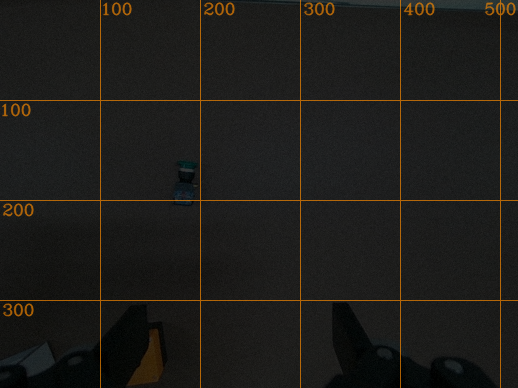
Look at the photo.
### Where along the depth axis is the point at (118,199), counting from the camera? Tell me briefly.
Maybe 57.5 cm.

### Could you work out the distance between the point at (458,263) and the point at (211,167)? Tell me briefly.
52.2 cm or so.

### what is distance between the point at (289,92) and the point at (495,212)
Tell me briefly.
About 47.3 cm.

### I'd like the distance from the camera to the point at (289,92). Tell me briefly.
It's 58.4 cm away.

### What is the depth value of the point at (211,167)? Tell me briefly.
I'd say 58.2 cm.

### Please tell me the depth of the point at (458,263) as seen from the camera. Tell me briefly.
61.7 cm or so.

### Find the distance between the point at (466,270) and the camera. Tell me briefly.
About 61.9 cm.

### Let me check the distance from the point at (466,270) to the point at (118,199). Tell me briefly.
It's about 68.9 cm.

